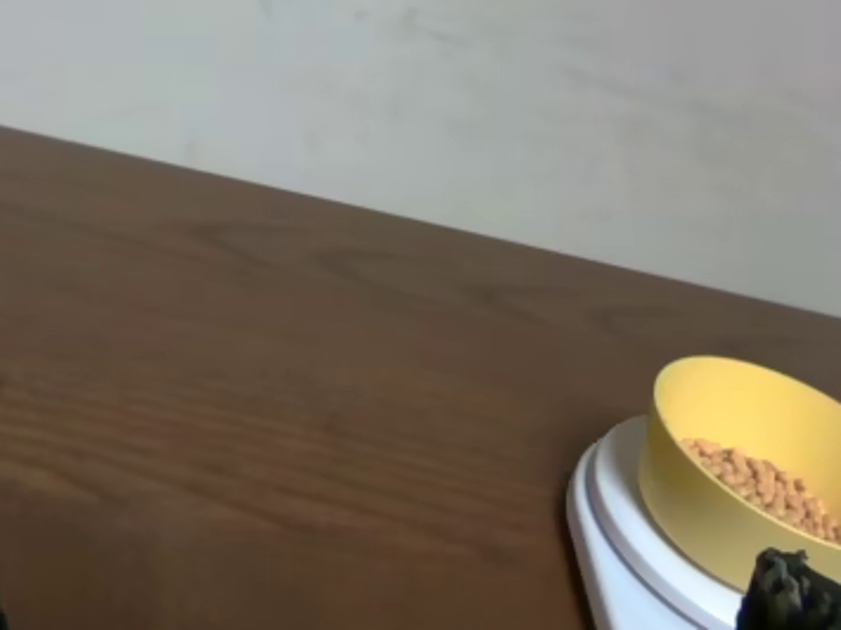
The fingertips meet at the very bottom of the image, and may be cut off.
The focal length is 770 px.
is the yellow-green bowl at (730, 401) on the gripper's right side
yes
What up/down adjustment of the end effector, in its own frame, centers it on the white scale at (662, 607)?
15.7cm down
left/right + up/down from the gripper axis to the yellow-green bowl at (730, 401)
17.1cm right, then 11.8cm down
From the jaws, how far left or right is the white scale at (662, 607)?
11.4cm right
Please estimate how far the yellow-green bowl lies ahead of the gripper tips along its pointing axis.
around 24.9cm
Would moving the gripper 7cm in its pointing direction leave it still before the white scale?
yes
